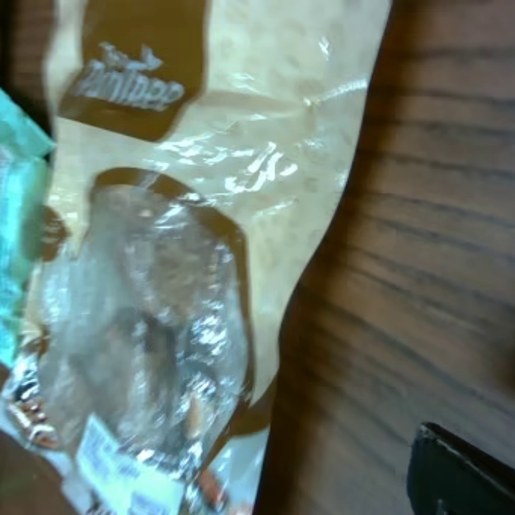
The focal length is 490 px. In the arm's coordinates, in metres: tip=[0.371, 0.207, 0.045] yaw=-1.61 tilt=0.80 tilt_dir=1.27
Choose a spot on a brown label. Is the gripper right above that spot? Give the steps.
Brown label: pixel (133, 88)
Going straight down, the gripper lands at: (339, 366)
Gap right in the picture ≈ -0.058 m
Gap up in the picture ≈ 0.073 m
Picture right, in the arm's axes = (cos(yaw), sin(yaw)) = (cos(-1.61), sin(-1.61)) = (-0.039, -0.999)
Picture up, in the arm's axes = (-sin(yaw), cos(yaw)) = (0.999, -0.039)
Move = gap right × picture right + gap up × picture up = -0.058 × (-0.039, -0.999) + 0.073 × (0.999, -0.039) = (0.075, 0.055) m
New position = tip + move = (0.371, 0.207) + (0.075, 0.055) = (0.446, 0.262) m
Length of the move = √(0.075² + 0.055²) = 0.093 m
Lined up (within 0.02 m)? 0.093 ≥ 0.02, so no
